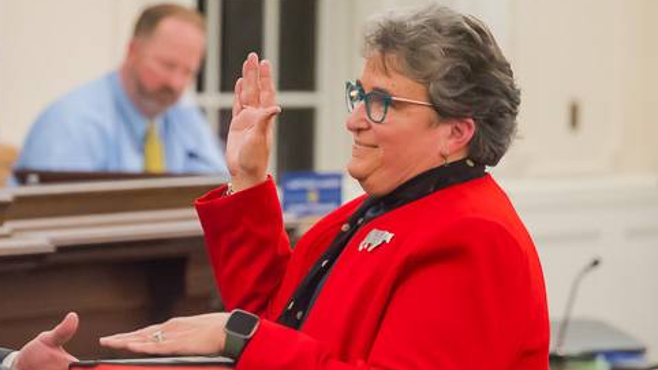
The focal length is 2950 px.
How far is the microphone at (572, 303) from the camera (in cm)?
668.1
